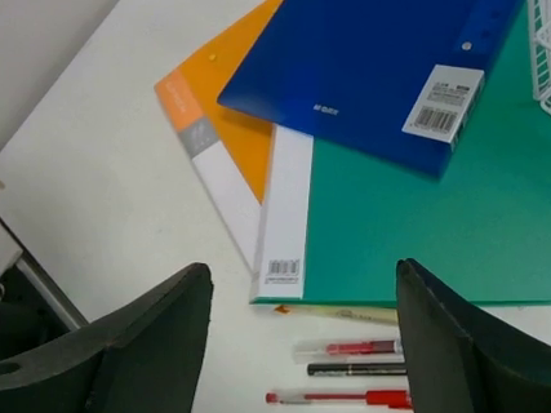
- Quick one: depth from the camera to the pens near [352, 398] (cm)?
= 37.2
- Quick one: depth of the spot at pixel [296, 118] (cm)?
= 45.7
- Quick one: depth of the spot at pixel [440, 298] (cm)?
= 10.8
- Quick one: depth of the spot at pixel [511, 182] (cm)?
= 37.1
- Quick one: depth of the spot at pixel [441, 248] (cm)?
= 37.1
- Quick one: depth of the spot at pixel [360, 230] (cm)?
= 39.8
